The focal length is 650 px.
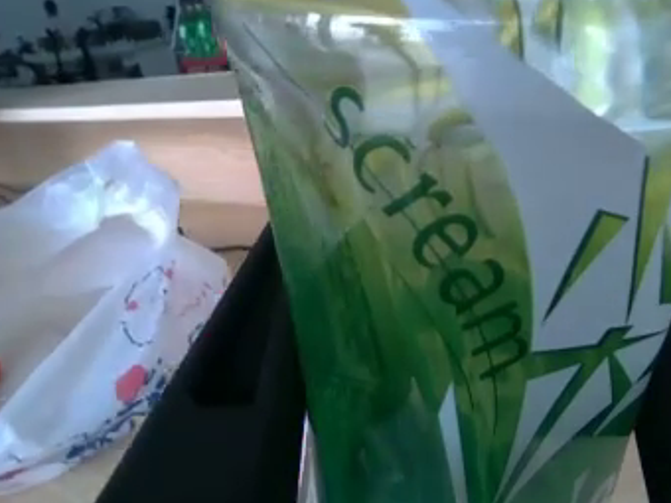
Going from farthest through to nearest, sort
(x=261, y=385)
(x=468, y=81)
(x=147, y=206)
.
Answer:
(x=147, y=206) → (x=261, y=385) → (x=468, y=81)

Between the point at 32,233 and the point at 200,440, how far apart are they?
61.8 cm

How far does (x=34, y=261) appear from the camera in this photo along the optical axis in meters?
0.657

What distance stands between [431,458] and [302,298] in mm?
27

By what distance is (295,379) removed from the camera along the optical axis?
0.092 metres

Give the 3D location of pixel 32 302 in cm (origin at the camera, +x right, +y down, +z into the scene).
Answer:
(-29.2, 5.0, 67.7)

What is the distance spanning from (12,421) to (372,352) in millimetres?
444

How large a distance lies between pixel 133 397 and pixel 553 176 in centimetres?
46.2

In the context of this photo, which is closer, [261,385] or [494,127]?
[494,127]

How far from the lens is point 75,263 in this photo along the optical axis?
0.658m

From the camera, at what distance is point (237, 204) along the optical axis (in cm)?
89.6

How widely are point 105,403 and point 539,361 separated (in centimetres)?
45.0

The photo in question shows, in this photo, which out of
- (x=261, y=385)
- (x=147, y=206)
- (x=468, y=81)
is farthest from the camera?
(x=147, y=206)

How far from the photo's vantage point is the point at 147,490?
0.074m

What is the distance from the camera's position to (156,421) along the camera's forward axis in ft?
0.268

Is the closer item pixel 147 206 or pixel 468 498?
pixel 468 498

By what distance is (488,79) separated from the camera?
0.203 feet

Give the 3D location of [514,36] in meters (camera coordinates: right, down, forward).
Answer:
(0.017, -0.021, 0.060)

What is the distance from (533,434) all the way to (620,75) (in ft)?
0.150

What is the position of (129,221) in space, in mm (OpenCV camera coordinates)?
(-177, -26, 595)

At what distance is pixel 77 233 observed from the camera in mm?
640

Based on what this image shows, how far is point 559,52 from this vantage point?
0.061m

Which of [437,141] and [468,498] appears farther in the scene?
[468,498]
